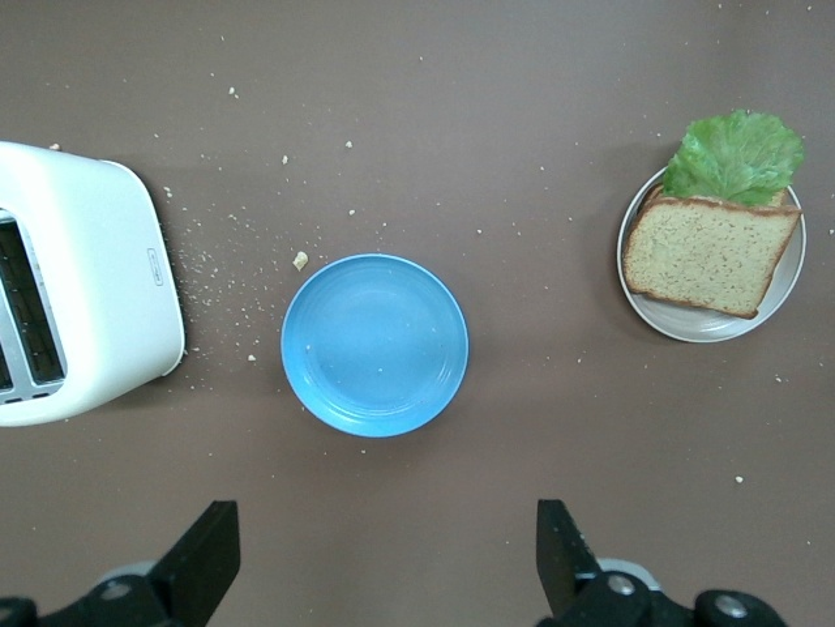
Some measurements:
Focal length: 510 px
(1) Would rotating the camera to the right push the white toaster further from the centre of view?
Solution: yes
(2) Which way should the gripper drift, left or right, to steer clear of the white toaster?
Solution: right
